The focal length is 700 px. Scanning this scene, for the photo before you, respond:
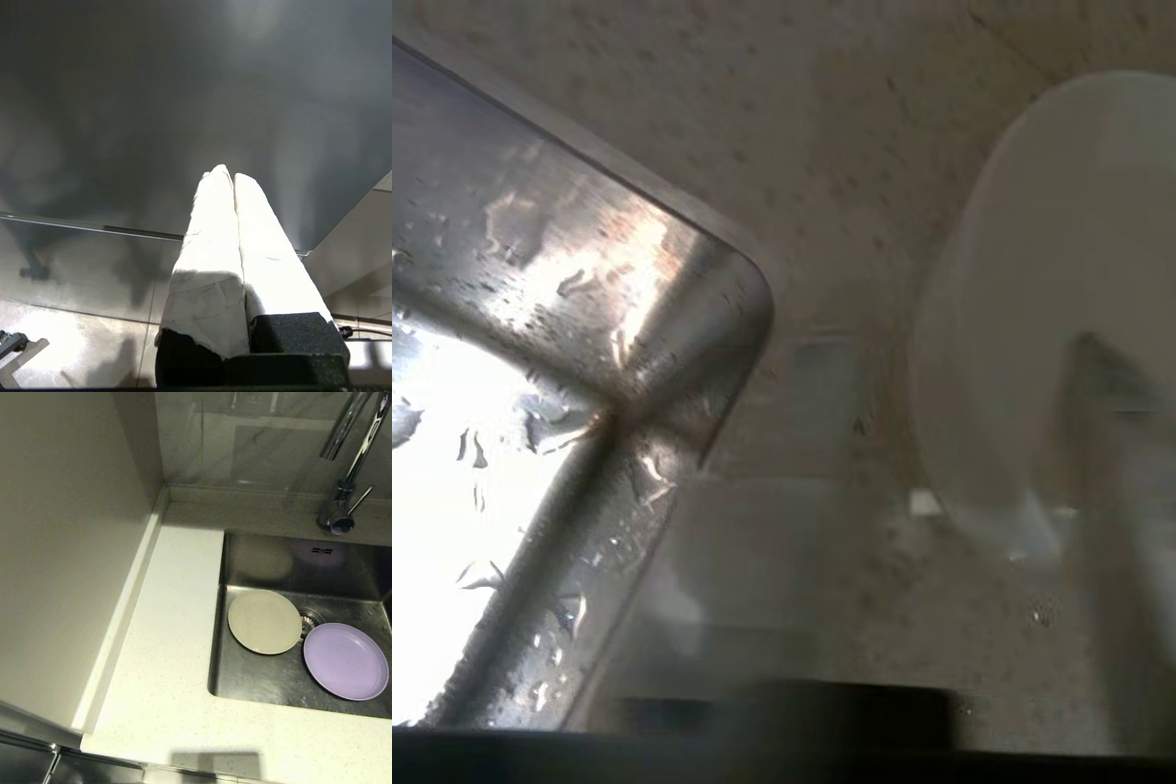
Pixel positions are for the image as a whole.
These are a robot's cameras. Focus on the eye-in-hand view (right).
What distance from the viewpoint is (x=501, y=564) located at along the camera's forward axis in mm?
306

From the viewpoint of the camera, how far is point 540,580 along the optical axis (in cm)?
31.0

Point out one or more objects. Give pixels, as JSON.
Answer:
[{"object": "white bowl", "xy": [1170, 358]}]

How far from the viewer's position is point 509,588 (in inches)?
11.99

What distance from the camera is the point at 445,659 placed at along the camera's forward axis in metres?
0.289

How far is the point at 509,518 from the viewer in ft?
1.031
